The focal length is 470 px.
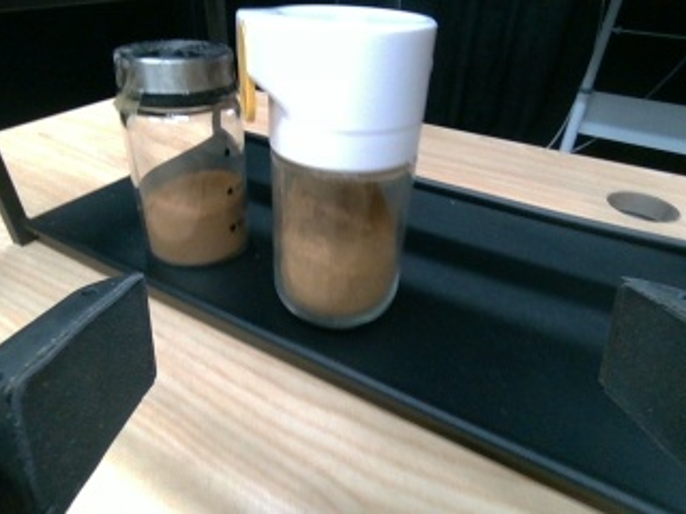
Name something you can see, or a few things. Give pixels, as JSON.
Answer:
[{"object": "metal-lidded jar", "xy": [185, 161]}]

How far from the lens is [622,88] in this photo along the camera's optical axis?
147.6 cm

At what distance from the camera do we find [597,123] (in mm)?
1430

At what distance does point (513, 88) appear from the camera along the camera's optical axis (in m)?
1.63

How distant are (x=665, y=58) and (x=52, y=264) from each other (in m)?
1.71

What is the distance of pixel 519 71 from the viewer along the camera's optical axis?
5.239ft

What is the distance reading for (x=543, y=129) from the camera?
1.64 meters

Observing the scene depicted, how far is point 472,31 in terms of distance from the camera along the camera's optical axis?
1621 millimetres

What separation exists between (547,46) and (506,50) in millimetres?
132

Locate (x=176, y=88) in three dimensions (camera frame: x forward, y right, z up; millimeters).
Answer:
(199, -72, 73)

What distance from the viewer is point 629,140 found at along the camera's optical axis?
54.52 inches

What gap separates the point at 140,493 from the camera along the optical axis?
0.15 metres

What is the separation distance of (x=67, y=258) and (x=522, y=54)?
165.7 centimetres

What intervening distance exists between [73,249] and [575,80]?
64.71 inches

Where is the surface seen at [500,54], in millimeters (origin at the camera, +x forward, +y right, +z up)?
(1608, 541, 697)
